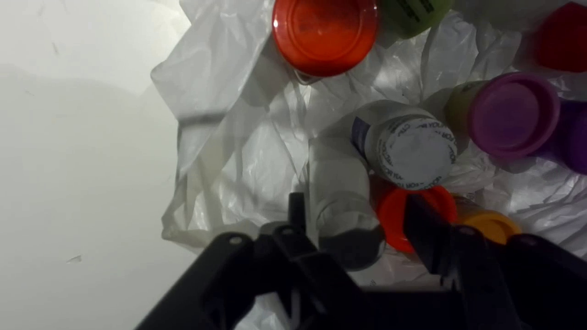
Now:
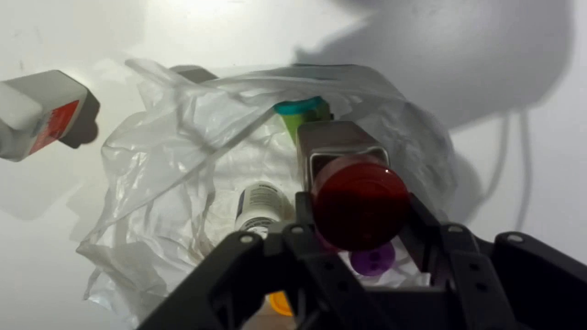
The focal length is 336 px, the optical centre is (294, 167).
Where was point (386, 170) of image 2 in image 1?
moved
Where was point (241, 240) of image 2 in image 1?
on the gripper
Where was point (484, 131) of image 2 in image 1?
out of view
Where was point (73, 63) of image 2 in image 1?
[105, 23]
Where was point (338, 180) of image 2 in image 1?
moved
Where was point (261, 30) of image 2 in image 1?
out of view
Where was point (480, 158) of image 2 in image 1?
out of view
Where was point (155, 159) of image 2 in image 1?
[228, 56]
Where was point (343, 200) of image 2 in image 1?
moved
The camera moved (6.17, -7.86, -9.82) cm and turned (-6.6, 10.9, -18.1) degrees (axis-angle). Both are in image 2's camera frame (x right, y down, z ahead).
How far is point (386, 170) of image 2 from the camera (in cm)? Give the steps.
In image 1: it moved, so can't triangulate
Estimated depth ~ 14.5 cm
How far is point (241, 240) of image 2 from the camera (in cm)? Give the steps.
In image 1: it moves with the camera, so can't triangulate
Estimated depth ~ 11.5 cm
